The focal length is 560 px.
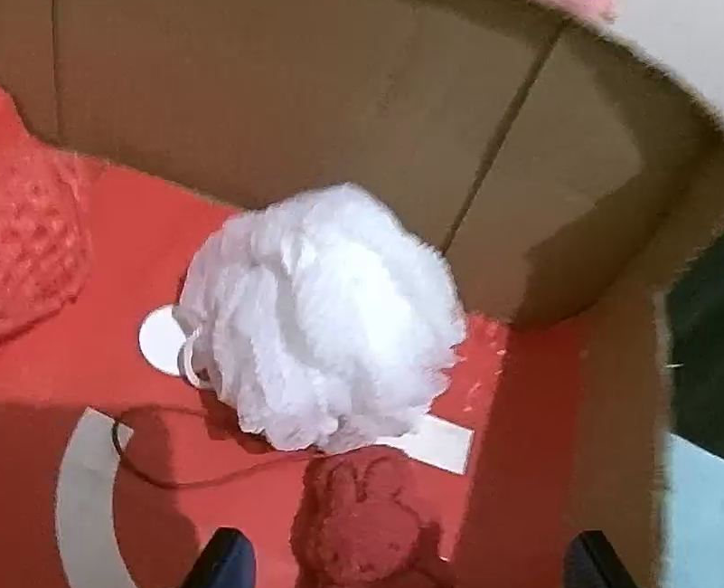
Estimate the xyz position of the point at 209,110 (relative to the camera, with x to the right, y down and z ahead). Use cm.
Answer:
(-6.5, -8.0, 22.6)

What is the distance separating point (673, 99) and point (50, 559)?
0.25 metres

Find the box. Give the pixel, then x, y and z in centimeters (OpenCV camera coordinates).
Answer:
(276,45), at (-3.3, -9.6, 19.8)

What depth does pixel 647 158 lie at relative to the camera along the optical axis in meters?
0.18

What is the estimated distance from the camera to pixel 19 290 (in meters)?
0.17

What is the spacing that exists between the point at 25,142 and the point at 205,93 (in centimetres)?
12.2

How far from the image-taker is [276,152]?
0.759ft

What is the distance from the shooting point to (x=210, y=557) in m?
0.09

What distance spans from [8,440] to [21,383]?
0.02m

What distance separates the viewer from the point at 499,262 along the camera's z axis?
23.1cm

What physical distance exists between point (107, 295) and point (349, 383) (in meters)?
0.12

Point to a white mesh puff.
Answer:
(321, 326)

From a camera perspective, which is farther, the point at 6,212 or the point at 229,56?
the point at 229,56

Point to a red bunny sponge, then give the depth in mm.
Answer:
[375,552], 144 mm

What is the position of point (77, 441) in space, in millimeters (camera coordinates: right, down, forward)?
(-98, 46, 168)

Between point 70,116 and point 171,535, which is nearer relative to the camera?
point 171,535

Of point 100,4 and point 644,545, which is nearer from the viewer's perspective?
point 644,545

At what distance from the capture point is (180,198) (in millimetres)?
255

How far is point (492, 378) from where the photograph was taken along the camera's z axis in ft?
0.76

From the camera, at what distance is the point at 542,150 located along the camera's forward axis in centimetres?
19.2
